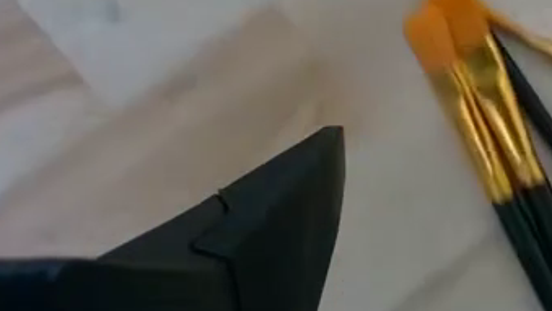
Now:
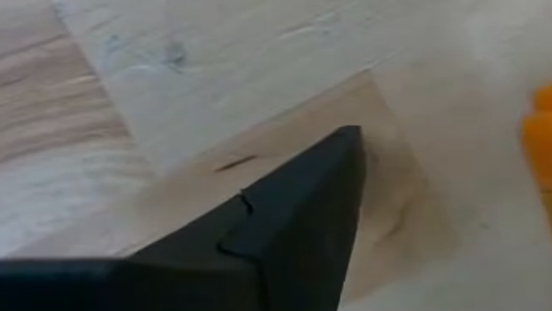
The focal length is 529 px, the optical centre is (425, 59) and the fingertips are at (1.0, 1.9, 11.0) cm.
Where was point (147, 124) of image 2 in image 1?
[97, 70]
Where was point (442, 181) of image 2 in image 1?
[346, 78]
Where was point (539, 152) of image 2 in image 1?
[420, 42]
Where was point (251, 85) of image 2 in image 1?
[178, 24]
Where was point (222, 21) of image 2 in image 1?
out of view
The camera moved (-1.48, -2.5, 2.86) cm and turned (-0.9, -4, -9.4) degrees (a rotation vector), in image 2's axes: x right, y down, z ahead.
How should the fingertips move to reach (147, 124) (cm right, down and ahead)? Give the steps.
In image 1: (97, 70)
Lens distortion: small
With the camera's turn undone = (97, 70) rotated by (0.9, 4, 9.4) degrees = (149, 13)
Parallax in y = 13 - 124 = -111 px
Pixels from centre = 13 - 59 = -46 px
Depth = (focal length × move down - pixels from centre × move ahead) / parallax = (529 × (-2.5) - (-46) × 2.86) / (-111) = (-1322.5 - (-131.56)) / (-111) = -1190.94 / (-111) = 10.7 cm
Right of the camera = (x - centre x) × depth / focal length = (147 - 425) × 10.7 / 529 = -5.6 cm
Down from the camera = (y - centre y) × depth / focal length = (124 - 59) × 10.7 / 529 = 1.3 cm
Offset = (right, down, depth) - fingertips = (-5.6, 1.3, 10.7) - (1.0, 1.9, 11.0) = (-6.6, -0.6, -0.3) cm
Between the fingers? no
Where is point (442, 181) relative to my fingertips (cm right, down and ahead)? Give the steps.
In image 1: (346, 78)
Lens distortion: small
With the camera's turn undone = (346, 78) rotated by (0.9, 4, 9.4) degrees = (382, 60)
Parallax in y = 60 - 181 = -121 px
Pixels from centre = 60 - 59 = 1 px
Depth = (focal length × move down - pixels from centre × move ahead) / parallax = (529 × (-2.5) - 1 × 2.86) / (-121) = (-1322.5 - 2.86) / (-121) = -1325.36 / (-121) = 11.0 cm
Right of the camera = (x - centre x) × depth / focal length = (442 - 425) × 11.0 / 529 = 0.4 cm
Down from the camera = (y - centre y) × depth / focal length = (181 - 59) × 11.0 / 529 = 2.5 cm
Offset = (right, down, depth) - fingertips = (0.4, 2.5, 11.0) - (1.0, 1.9, 11.0) = (-0.6, 0.6, 0.0) cm
Between the fingers? yes
